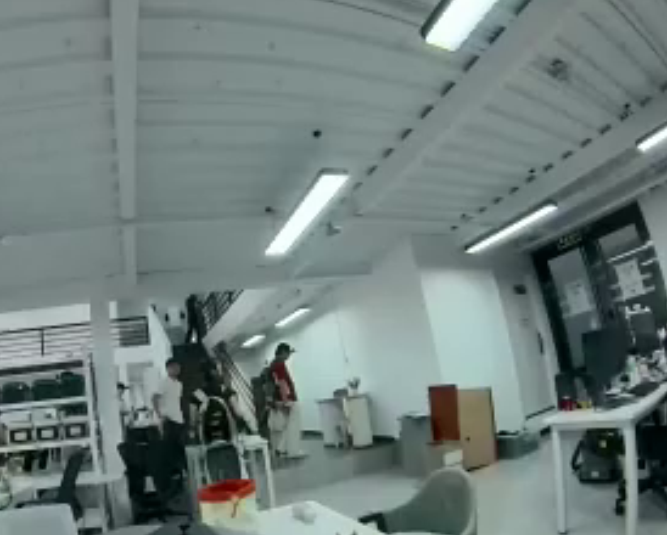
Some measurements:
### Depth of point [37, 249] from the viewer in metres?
2.76

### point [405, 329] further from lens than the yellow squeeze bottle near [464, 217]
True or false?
not visible

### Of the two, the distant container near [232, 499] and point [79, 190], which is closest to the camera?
distant container near [232, 499]

